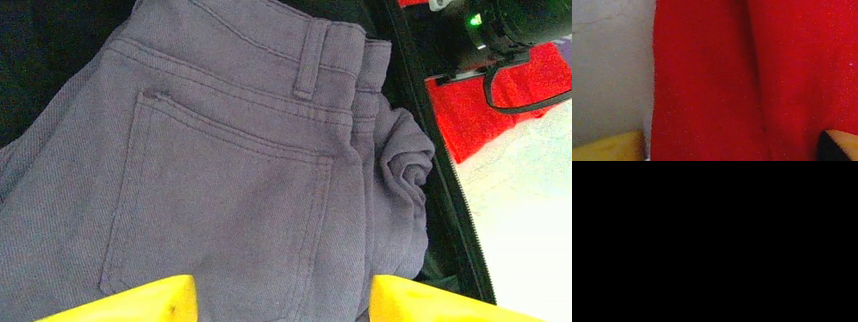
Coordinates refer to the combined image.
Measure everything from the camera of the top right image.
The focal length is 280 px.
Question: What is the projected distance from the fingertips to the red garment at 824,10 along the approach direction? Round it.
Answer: For the fingertips to be even with the red garment at 824,10, the arm must advance 1 cm.

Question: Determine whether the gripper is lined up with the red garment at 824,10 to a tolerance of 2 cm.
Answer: no

